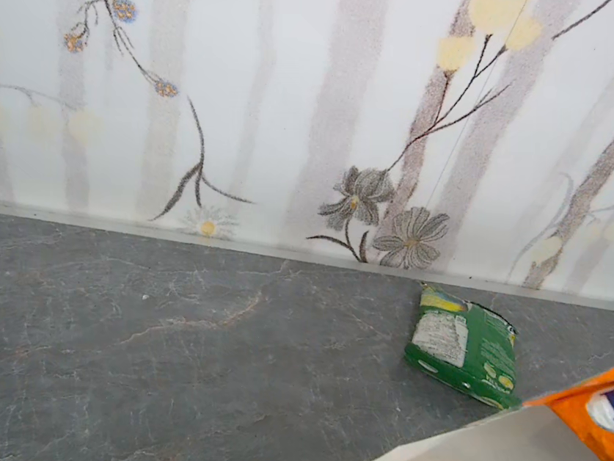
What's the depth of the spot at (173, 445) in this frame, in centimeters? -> Approximately 42.8 centimeters.
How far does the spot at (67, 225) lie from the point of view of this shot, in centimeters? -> Approximately 57.9 centimeters.
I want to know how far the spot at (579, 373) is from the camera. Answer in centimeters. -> Approximately 65.1 centimeters.
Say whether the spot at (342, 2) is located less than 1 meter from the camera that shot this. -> Yes.
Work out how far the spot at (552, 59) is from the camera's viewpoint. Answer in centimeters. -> Approximately 58.1 centimeters.
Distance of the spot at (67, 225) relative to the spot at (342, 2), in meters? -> Approximately 0.393 meters.
